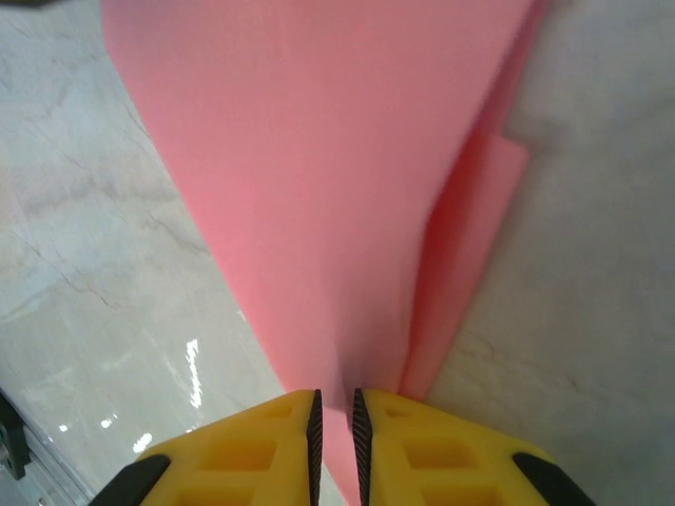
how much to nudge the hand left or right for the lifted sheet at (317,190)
Left by 0.4 centimeters
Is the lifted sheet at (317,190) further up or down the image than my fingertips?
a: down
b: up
b
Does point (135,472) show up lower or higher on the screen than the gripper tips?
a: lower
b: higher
a
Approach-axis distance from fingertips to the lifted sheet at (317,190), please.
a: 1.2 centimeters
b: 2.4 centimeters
a
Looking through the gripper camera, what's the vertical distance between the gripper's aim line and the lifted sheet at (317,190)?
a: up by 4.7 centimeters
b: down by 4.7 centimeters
a
